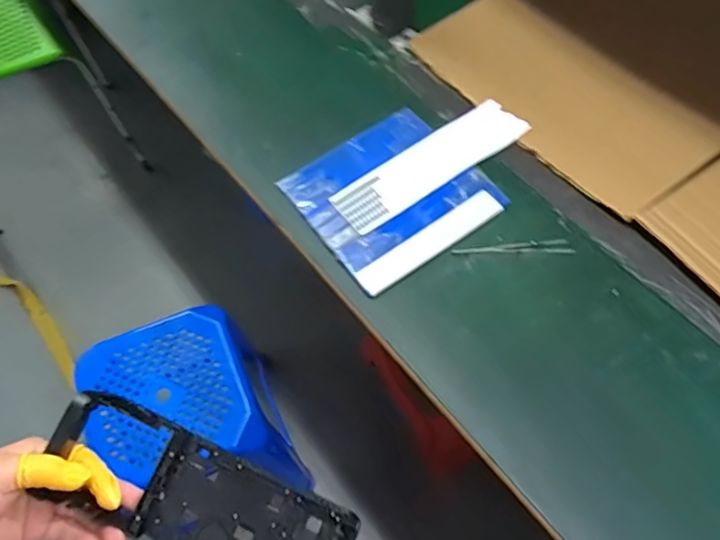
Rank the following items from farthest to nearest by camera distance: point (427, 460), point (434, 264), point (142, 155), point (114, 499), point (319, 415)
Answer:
point (142, 155) → point (319, 415) → point (427, 460) → point (434, 264) → point (114, 499)

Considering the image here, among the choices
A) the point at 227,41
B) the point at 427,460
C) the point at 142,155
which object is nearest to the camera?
the point at 227,41

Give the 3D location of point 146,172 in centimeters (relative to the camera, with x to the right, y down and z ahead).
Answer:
(-62.8, -28.7, 161.1)

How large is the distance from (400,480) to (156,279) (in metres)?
0.93

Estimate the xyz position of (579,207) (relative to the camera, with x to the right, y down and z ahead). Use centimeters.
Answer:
(25.9, -7.4, 69.1)

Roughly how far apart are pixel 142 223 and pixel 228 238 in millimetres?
277

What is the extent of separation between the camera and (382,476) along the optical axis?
127.4cm

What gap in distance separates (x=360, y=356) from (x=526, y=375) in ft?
2.68

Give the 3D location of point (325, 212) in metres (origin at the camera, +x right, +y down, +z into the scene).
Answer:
(-0.043, -0.069, 0.680)

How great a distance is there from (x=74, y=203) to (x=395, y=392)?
1142 mm

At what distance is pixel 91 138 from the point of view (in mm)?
1643

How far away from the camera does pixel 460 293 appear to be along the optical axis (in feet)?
2.11

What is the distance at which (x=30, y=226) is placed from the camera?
171.2cm

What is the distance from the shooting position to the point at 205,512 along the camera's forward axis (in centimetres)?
40.0

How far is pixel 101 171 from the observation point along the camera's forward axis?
1669 mm

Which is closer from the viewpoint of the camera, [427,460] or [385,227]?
[385,227]

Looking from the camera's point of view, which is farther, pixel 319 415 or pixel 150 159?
pixel 150 159

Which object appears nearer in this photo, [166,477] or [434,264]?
[166,477]

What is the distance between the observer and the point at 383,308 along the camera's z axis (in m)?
0.64

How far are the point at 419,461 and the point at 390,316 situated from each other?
68.4 centimetres

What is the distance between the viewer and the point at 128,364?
0.91 meters

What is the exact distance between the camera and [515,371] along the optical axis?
623 millimetres

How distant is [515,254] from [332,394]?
0.87 meters
